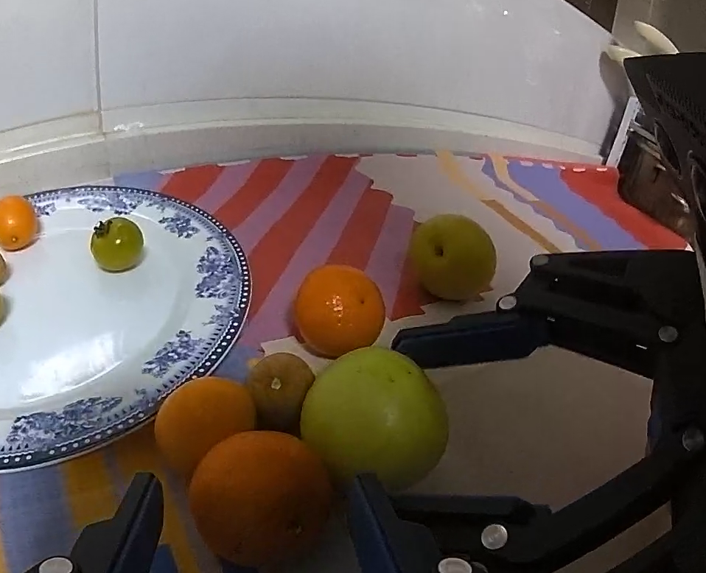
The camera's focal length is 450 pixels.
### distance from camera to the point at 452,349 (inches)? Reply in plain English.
Maybe 6.6 inches.

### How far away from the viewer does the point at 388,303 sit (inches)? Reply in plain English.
Its depth is about 9.7 inches.

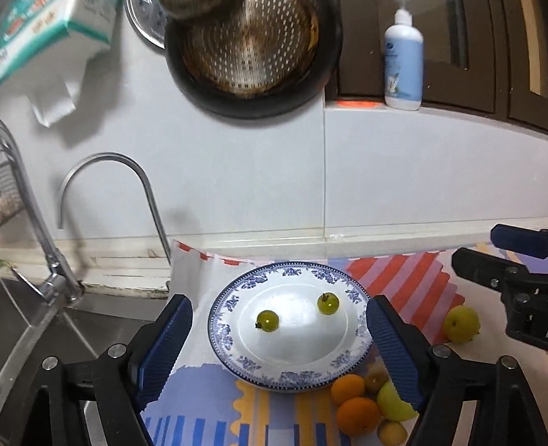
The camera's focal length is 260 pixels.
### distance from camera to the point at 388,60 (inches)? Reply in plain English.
Maybe 12.0 inches.

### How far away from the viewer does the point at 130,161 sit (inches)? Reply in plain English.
Its depth is about 10.3 inches.

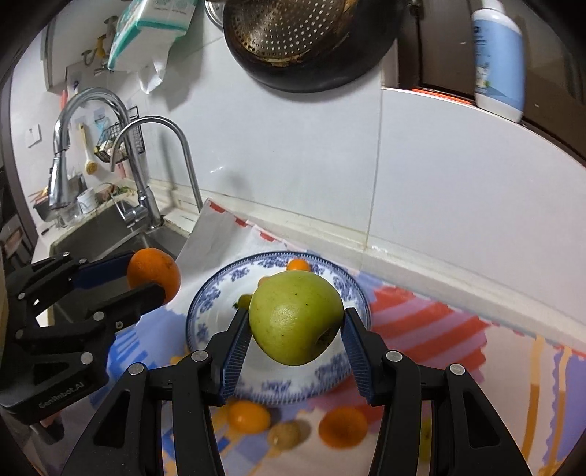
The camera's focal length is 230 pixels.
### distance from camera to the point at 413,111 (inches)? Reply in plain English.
Maybe 6.7 inches.

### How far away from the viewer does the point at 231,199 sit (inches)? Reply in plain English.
Its depth is about 16.0 inches.

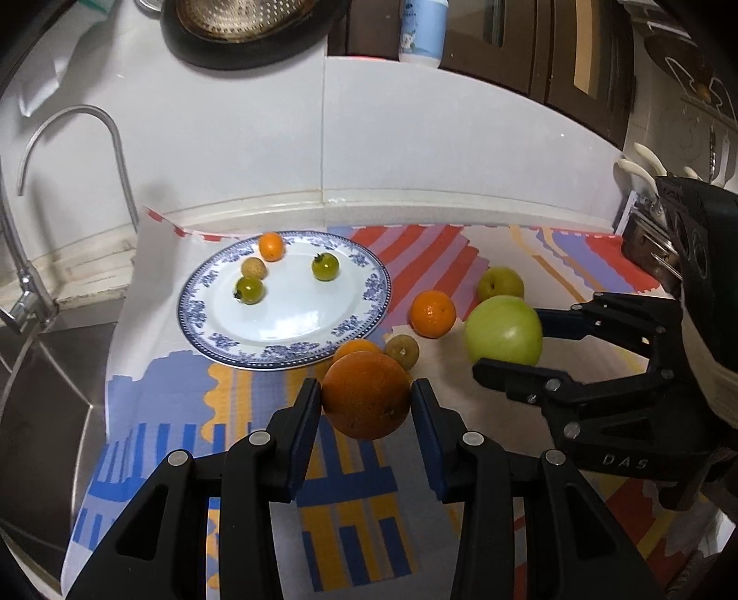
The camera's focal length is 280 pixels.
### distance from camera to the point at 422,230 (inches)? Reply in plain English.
Maybe 15.4 inches.

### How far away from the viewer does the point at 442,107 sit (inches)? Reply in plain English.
Its depth is about 11.7 inches.

